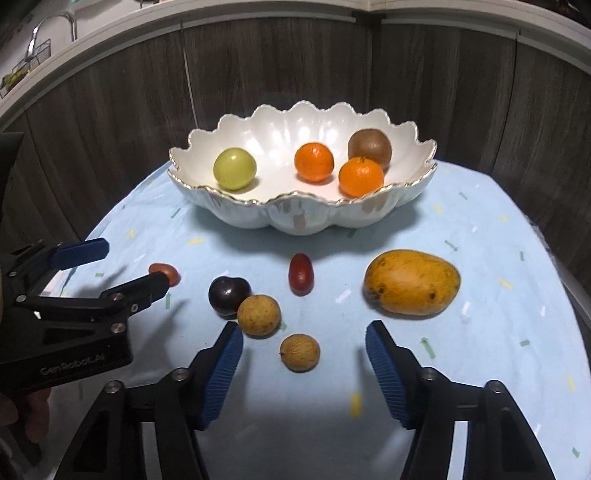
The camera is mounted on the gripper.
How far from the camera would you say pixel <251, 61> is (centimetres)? 41.7 cm
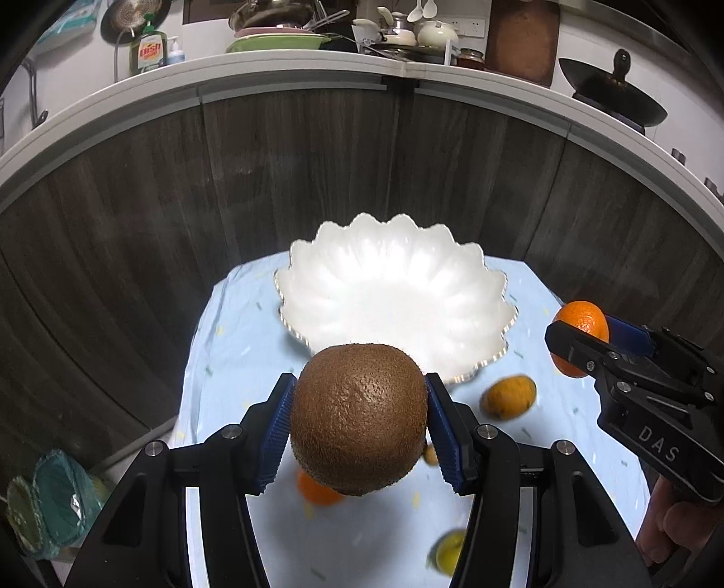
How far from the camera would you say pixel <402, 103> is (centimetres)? 51.5 cm
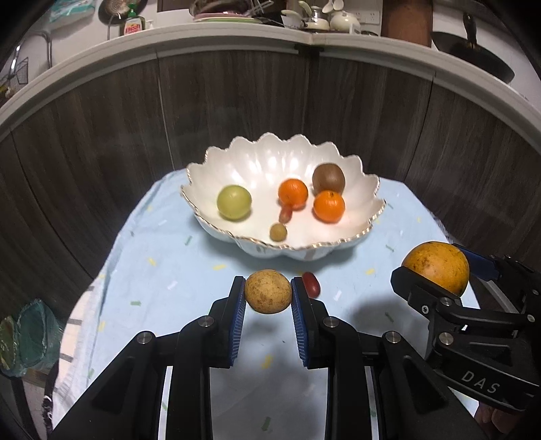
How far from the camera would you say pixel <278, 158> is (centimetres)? 38.2 cm
